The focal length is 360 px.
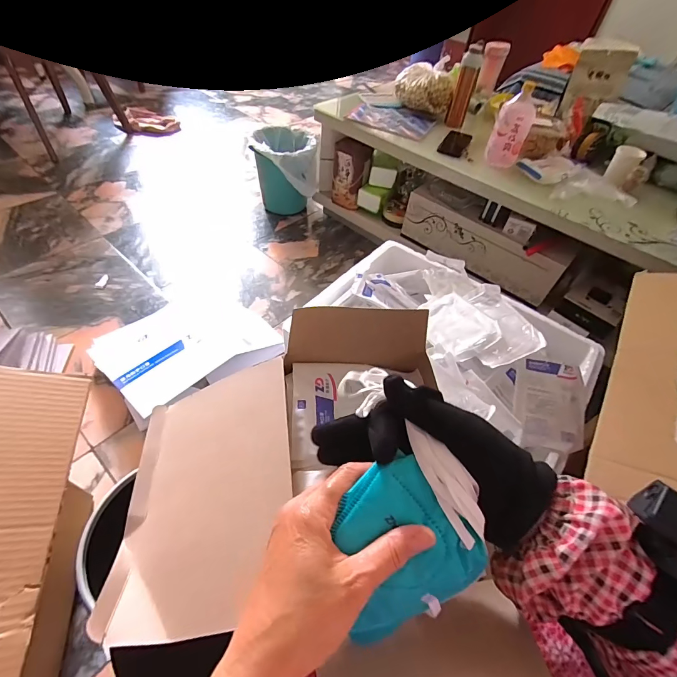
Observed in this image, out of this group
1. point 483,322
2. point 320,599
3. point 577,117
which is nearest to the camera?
point 320,599

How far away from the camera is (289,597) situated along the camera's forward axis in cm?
20.6

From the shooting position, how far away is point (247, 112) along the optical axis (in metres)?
2.06

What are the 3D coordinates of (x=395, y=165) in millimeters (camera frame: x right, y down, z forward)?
(206, -622, 1280)

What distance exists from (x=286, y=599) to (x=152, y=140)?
88.48 inches

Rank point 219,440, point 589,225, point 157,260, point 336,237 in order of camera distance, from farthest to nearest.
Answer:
point 336,237 > point 157,260 > point 589,225 > point 219,440

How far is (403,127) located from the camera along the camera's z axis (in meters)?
1.15

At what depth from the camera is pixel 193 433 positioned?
1.469ft

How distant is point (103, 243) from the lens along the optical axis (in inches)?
51.79

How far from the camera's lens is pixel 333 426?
287mm

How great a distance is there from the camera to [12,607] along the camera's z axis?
0.32 m

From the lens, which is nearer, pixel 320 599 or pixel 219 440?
pixel 320 599

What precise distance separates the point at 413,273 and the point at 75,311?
1034 millimetres

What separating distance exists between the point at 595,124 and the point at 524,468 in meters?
1.27

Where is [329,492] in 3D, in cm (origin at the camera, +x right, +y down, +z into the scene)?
(-0.6, 10.7, 24.7)

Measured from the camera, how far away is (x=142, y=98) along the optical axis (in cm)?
204.3

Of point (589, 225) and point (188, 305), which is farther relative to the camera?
point (188, 305)

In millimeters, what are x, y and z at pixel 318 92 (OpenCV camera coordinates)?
(-135, -1633, 2359)

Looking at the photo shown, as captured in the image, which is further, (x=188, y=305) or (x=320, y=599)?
(x=188, y=305)

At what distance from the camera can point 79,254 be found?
4.161 feet

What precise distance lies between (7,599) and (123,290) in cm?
104.0

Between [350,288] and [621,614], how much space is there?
0.65m

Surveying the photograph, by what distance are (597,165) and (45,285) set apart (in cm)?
179.3
